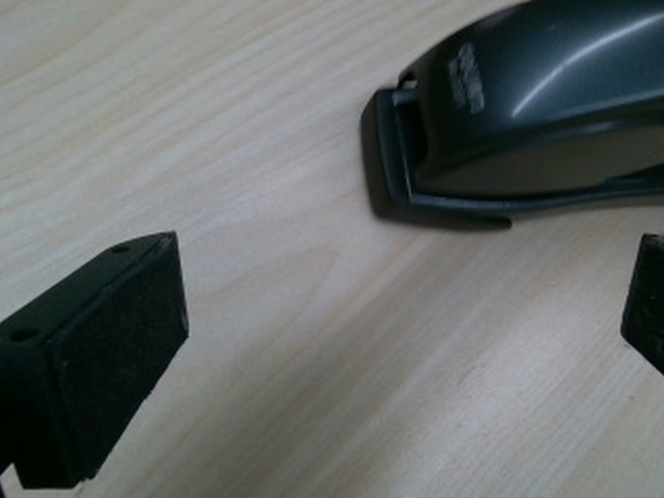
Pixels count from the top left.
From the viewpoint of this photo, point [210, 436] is 5.0 inches away.
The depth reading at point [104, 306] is 2.8 inches.
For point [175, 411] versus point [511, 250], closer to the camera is point [175, 411].
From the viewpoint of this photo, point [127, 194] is 5.8 inches away.
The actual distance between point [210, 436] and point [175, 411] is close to 0.5 inches.
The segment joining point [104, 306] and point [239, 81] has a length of 4.6 inches.
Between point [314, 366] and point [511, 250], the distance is 3.2 inches.
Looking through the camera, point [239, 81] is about 6.5 inches away.
